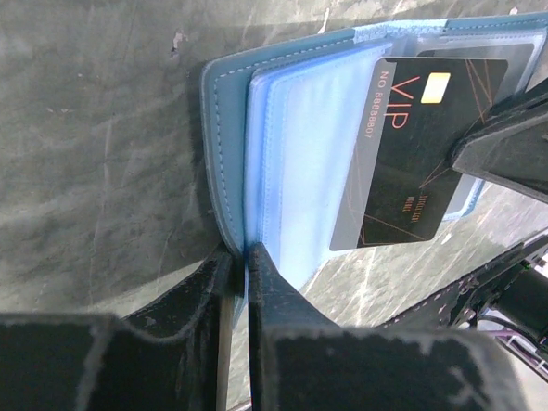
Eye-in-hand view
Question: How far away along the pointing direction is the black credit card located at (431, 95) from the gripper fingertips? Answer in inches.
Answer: 1.6 inches

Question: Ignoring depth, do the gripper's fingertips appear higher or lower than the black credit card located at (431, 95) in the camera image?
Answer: lower

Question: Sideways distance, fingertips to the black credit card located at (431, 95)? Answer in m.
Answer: 0.068 meters right

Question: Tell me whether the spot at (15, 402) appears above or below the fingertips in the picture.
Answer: below

